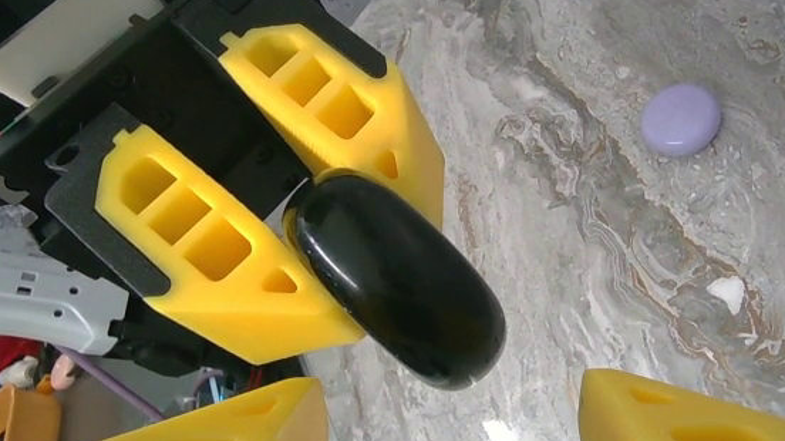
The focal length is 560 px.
Input: Fingertips: closer than 11 mm to the case near (403, 280)? Return a boolean.
Output: False
Input: How far does the hand need to go straight ahead to be even with the lilac round disc near (681, 118)? Answer in mm.
Output: 270 mm.
Input: Is the lilac round disc near (681, 118) to the gripper's left or to its right?
Output: Right.
